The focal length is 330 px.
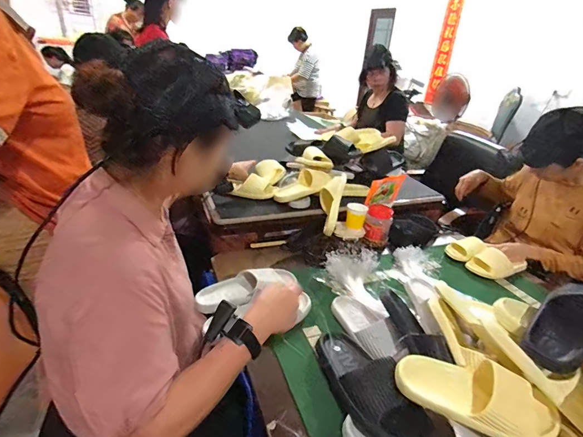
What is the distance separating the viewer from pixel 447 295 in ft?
2.318

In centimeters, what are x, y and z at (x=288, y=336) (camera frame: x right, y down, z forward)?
(-0.5, 26.8, 76.2)

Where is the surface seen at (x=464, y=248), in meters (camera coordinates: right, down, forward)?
(0.554, 0.096, 1.042)

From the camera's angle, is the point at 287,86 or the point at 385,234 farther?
the point at 287,86

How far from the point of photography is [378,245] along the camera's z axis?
1.108 meters

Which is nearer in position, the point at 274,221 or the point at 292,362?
the point at 292,362

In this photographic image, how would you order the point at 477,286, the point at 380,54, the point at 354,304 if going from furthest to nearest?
the point at 380,54 → the point at 477,286 → the point at 354,304

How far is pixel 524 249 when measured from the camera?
1056 mm

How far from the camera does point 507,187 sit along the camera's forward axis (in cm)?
129.7

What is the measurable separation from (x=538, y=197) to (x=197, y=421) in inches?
46.39

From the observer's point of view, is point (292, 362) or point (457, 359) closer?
point (457, 359)

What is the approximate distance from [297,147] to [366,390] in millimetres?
889

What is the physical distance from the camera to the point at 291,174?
1240mm

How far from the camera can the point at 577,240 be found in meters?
0.999

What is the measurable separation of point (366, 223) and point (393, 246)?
13.1cm

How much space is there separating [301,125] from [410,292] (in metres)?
1.339

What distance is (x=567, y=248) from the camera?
1.012 m

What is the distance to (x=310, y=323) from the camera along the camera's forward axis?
789mm

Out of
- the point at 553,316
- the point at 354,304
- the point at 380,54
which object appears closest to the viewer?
the point at 553,316

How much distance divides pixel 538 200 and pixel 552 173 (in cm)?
10.4

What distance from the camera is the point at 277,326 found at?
574mm

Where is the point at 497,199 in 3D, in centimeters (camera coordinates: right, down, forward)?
(86.6, -7.9, 135.9)

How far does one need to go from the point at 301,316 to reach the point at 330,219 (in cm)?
33.9
